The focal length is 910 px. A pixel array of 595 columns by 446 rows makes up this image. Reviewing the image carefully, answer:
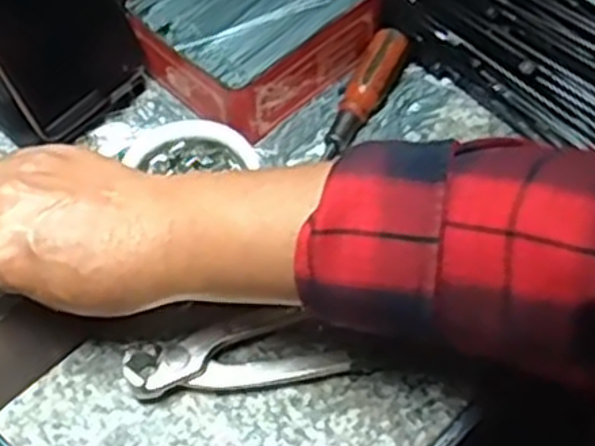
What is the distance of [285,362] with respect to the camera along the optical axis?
1.423 feet

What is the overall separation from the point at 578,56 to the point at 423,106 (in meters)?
0.09

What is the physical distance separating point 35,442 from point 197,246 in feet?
0.43

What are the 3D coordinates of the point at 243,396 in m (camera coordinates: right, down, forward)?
(-0.026, 0.082, 0.426)

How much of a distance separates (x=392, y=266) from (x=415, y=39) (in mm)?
233

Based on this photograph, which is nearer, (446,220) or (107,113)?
(446,220)

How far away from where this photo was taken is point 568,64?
20.21 inches

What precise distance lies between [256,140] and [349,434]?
0.579 ft

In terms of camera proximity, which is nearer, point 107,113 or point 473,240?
point 473,240

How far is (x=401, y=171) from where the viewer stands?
34.7 cm

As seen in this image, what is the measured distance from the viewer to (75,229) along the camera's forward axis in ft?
1.23

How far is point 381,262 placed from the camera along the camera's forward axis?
34.3 centimetres

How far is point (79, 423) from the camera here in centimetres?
42.1

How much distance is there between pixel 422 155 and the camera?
1.159 ft

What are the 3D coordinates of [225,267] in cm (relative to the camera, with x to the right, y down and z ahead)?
(-2.9, 1.8, 36.7)

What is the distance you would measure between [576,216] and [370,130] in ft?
0.70

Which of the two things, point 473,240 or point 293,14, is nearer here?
point 473,240

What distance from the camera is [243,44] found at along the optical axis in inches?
19.76

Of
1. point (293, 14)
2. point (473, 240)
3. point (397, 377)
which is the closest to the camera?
point (473, 240)

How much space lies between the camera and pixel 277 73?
1.655ft

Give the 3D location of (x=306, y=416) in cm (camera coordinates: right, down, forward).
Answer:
(0.4, 9.0, 42.2)

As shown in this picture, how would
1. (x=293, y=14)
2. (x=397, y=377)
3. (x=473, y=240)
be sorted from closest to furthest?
(x=473, y=240) → (x=397, y=377) → (x=293, y=14)
